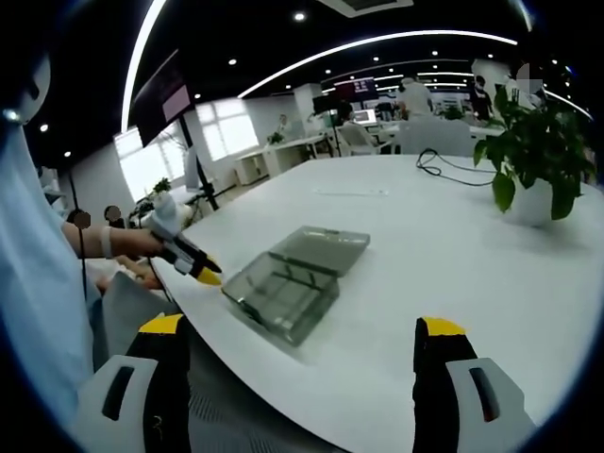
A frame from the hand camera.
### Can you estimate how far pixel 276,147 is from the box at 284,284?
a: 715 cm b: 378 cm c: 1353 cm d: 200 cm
b

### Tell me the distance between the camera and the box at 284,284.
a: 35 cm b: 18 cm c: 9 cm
a

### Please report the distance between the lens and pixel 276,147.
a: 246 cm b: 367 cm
b

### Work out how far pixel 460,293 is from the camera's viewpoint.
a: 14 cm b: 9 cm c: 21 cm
c

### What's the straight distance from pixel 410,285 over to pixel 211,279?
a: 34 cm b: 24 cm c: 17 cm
a

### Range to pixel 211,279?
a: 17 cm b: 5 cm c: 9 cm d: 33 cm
d

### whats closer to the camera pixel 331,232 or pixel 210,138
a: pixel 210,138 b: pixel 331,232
b

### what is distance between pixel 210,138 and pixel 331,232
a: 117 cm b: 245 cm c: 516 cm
c

